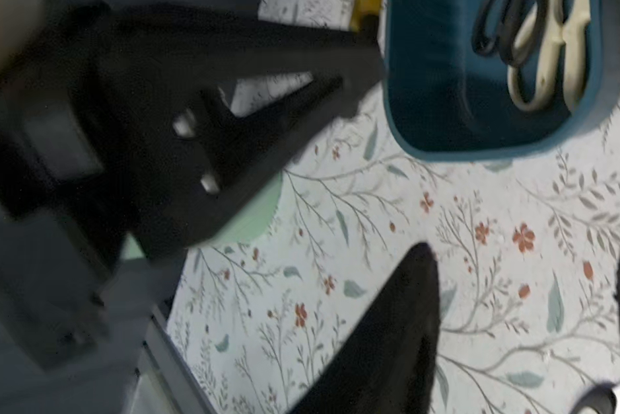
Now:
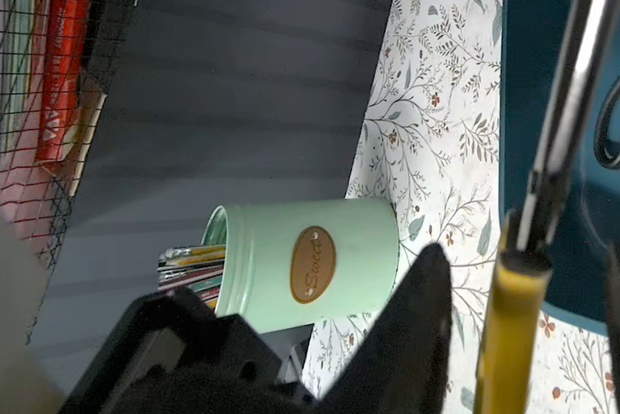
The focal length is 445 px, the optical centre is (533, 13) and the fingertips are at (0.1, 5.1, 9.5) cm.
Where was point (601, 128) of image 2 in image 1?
[479, 26]
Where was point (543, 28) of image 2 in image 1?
out of view
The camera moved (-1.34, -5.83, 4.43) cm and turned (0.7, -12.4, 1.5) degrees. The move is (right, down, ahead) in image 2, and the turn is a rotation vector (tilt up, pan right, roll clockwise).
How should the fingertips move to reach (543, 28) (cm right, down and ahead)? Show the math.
In image 1: out of view, so can't triangulate
Depth by eye ≈ 33.0 cm
Right of the camera = (x - centre x) * depth / focal length = (543 - 533) * 33.0 / 445 = 0.7 cm
Down from the camera = (y - centre y) * depth / focal length = (28 - 13) * 33.0 / 445 = 1.1 cm
From the fingertips = (right, down, depth) - fingertips = (0.7, 1.1, 33.0) - (0.1, 5.1, 9.5) = (0.6, -4.0, 23.5) cm
Between the fingers? no
